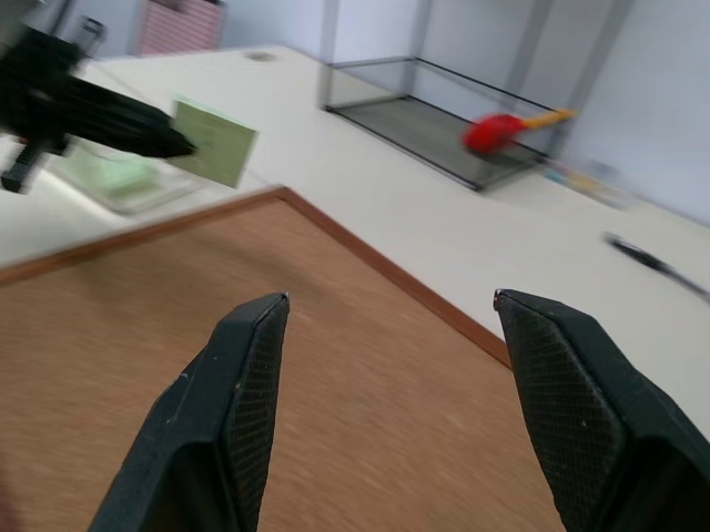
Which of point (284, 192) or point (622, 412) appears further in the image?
point (284, 192)

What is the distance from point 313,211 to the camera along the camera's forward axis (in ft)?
1.34

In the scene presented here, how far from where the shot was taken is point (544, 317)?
0.08 meters

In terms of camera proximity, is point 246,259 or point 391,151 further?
point 391,151

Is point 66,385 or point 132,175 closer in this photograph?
point 66,385

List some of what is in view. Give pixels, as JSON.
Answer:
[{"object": "low clear plastic box", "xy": [117, 178]}]

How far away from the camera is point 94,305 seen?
0.932ft

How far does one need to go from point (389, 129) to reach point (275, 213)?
301mm

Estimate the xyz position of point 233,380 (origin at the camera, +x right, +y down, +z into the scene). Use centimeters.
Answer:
(-1.7, 1.7, 6.6)

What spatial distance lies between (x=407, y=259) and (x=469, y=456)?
0.618ft

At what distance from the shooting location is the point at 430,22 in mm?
685

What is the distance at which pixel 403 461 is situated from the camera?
9.02 inches

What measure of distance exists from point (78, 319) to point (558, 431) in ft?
0.94

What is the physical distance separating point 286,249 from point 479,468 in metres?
0.21

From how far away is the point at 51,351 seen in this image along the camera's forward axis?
251mm

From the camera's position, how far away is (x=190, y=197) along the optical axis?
0.42 meters

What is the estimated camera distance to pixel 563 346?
0.07 meters

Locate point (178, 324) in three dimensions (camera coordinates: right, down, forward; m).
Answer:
(-0.110, 0.036, 0.280)
